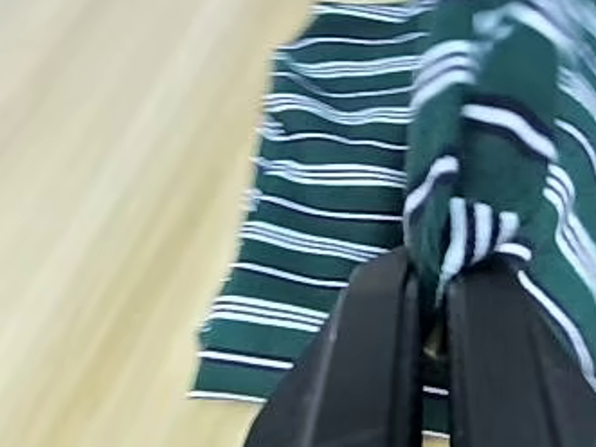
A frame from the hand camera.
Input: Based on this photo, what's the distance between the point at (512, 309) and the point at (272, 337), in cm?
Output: 17.5 cm.
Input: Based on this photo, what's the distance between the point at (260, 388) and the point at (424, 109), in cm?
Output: 15.7 cm.
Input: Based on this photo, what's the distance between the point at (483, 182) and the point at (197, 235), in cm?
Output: 21.3 cm.
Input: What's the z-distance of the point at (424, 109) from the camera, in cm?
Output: 10.2 cm.
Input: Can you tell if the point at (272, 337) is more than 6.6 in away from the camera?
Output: Yes.
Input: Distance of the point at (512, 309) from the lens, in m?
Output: 0.068 m.
